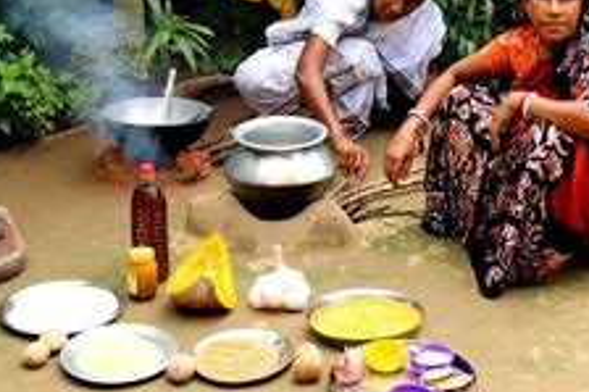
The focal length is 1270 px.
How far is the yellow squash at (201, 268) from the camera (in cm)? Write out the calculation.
Endpoints: (213, 233), (213, 309)
Real size ≈ 21.2 cm
Size in pixels = 309 - 233 = 76 px
Distance from the camera = focal length · real size / size in pixels = 1270 · 21.2 / 76 = 354.3 cm
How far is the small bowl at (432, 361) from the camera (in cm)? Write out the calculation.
Endpoints: (408, 358), (455, 359)
Real size ≈ 12.0 cm
Size in pixels = √((455 - 408)² + (359 - 358)²) = 47 px
Distance from the camera = focal length · real size / size in pixels = 1270 · 12.0 / 47 = 324.3 cm
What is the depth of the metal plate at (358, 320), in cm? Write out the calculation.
Endpoints: (307, 322), (423, 308)
Real size ≈ 33.3 cm
Size in pixels = √((423 - 307)² + (322 - 308)²) = 117 px
Distance from the camera = focal length · real size / size in pixels = 1270 · 33.3 / 117 = 361.5 cm
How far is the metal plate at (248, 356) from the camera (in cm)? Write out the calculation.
Endpoints: (194, 364), (292, 350)
Real size ≈ 25.6 cm
Size in pixels = √((292 - 194)² + (364 - 350)²) = 99 px
Distance from the camera = focal length · real size / size in pixels = 1270 · 25.6 / 99 = 328.4 cm
